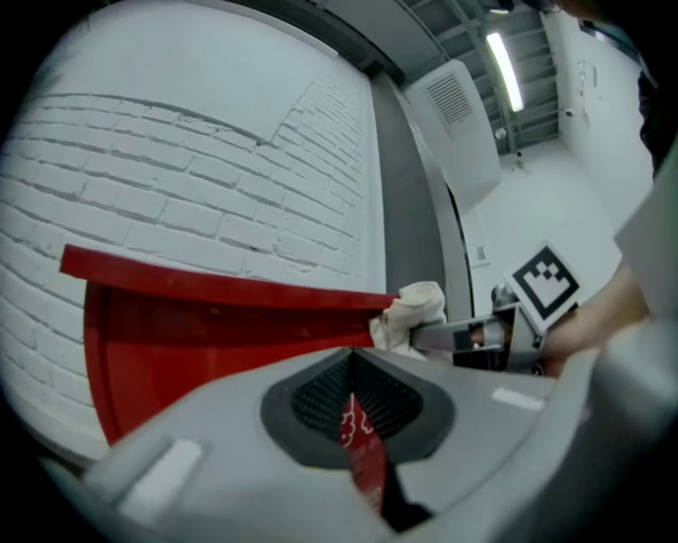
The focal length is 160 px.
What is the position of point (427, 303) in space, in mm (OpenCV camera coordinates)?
(95, 39, 166)

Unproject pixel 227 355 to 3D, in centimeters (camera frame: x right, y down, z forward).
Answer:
(-7.6, 5.7, 8.3)

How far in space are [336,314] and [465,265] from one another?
0.742m

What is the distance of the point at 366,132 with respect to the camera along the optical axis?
74.0cm

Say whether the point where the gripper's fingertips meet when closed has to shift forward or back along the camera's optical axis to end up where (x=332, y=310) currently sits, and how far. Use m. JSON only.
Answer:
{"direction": "forward", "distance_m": 0.024}

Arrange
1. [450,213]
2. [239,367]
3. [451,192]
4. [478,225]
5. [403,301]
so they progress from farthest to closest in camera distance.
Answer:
1. [451,192]
2. [478,225]
3. [450,213]
4. [403,301]
5. [239,367]

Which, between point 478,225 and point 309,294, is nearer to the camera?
point 309,294

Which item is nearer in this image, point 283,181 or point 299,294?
point 299,294

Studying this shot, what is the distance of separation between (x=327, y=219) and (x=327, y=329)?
0.388 meters

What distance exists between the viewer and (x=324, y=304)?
0.401 ft

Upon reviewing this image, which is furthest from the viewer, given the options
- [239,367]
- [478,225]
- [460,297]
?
[478,225]

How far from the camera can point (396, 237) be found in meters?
0.530

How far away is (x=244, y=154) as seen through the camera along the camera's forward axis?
0.319 meters

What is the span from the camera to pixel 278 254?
1.155 feet

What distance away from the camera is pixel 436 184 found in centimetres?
55.8

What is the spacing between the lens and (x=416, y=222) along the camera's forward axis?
1.568 ft

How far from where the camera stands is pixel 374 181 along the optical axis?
2.090ft

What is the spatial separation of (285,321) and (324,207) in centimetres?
41.8

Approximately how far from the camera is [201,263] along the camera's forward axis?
0.806 ft

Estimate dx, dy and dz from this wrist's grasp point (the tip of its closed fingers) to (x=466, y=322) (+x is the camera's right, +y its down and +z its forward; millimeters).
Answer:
(114, 0, 20)

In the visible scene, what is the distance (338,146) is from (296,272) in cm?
54.8

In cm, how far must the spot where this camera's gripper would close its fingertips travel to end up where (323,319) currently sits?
3.7

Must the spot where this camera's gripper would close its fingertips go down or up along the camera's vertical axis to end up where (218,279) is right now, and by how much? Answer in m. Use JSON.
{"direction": "up", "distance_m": 0.047}

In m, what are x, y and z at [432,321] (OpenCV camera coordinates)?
(0.107, 0.063, 0.172)

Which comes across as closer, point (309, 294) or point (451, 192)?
point (309, 294)

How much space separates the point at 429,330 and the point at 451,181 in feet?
9.830

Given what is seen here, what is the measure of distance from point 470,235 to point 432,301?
290.8 centimetres
